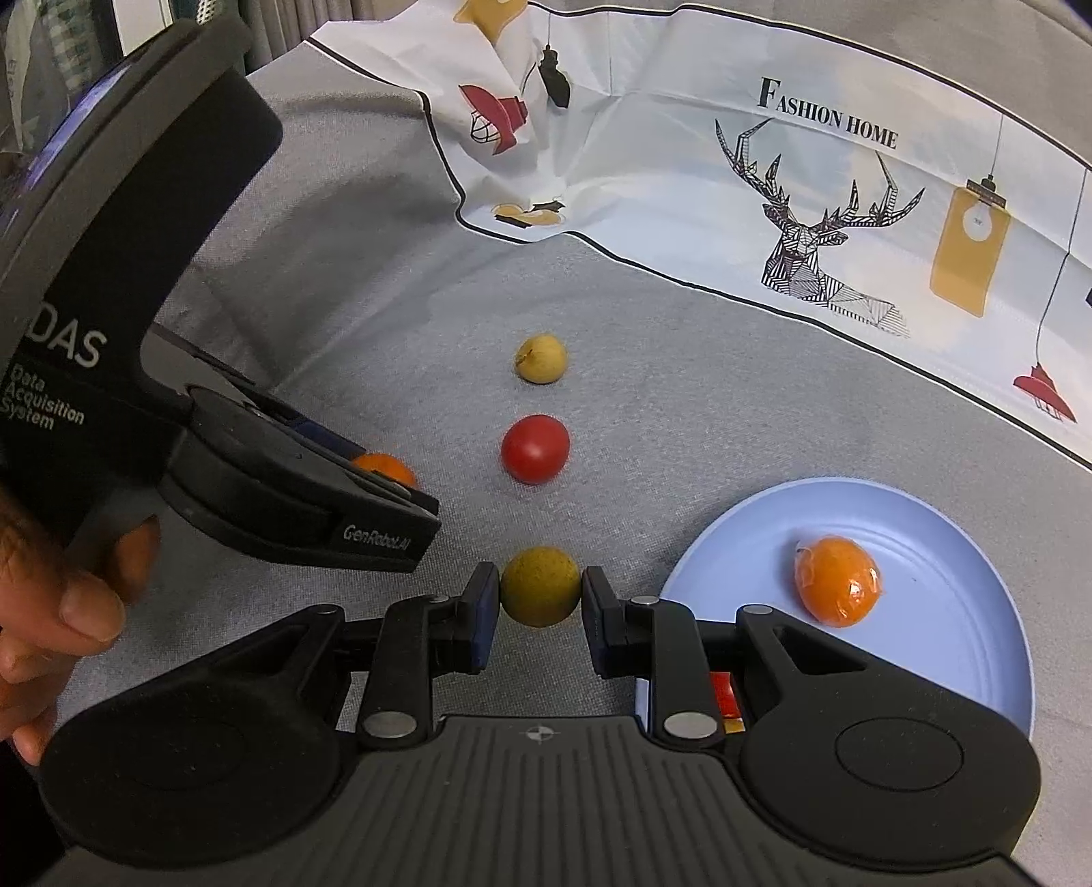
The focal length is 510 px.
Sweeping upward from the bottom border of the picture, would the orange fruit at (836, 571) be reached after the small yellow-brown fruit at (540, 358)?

no

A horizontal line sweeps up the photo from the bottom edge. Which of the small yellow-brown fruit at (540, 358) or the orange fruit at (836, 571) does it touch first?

the orange fruit

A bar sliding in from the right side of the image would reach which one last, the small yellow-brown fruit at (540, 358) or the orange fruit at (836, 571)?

the small yellow-brown fruit

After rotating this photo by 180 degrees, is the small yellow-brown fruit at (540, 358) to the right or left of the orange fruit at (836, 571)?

right

